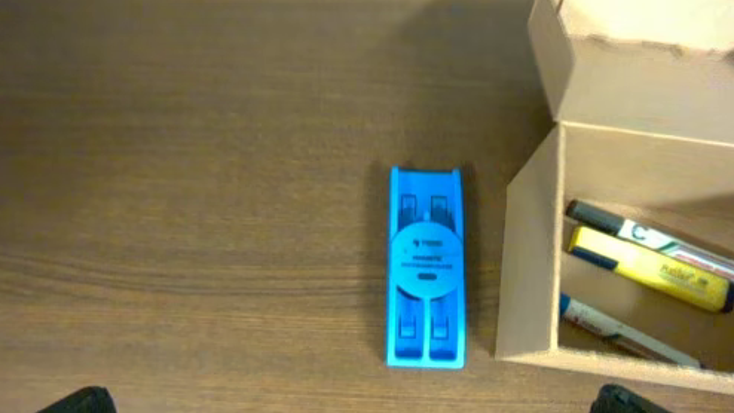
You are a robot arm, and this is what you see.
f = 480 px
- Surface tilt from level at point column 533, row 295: 89°
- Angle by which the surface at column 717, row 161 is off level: 89°
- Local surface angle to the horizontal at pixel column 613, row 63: 27°
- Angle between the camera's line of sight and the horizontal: 70°
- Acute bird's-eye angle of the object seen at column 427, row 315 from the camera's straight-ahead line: 0°
